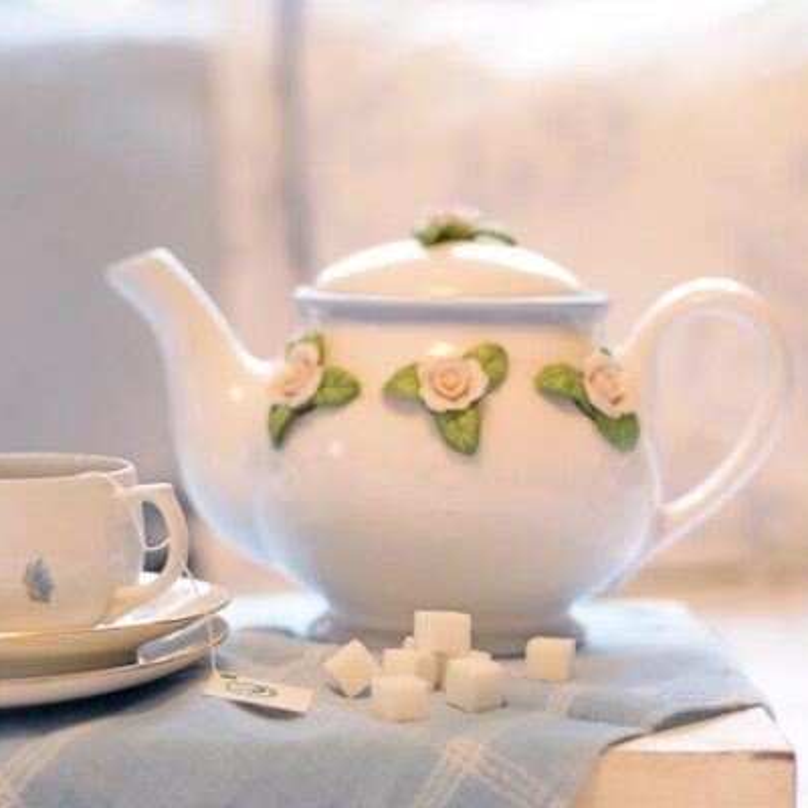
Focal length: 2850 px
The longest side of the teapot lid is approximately 9.3 centimeters.
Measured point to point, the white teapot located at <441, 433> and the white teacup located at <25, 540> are 16.0 centimeters apart.
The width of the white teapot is 21.2 centimeters.
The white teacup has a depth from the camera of 93.0 centimeters.
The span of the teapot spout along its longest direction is 12.5 centimeters.
